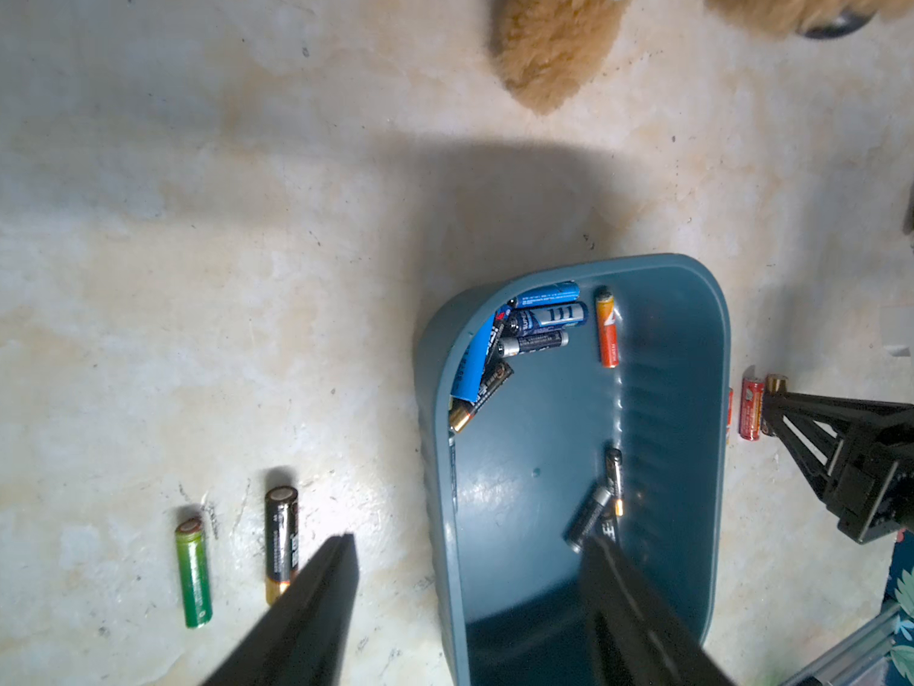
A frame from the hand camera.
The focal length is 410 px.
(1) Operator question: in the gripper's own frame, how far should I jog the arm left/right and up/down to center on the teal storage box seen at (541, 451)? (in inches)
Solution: 1.5in to the right, then 3.5in down
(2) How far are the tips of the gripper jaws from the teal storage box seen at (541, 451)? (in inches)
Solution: 6.2in
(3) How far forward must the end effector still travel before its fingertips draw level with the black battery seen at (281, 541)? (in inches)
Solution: 2.3in
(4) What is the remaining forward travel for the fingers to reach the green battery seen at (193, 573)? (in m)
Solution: 0.046m
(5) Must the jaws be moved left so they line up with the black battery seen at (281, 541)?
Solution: yep
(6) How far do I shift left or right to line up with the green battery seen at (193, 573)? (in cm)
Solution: 12.0cm to the left
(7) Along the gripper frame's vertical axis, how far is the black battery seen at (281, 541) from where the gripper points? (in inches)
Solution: 2.9in down
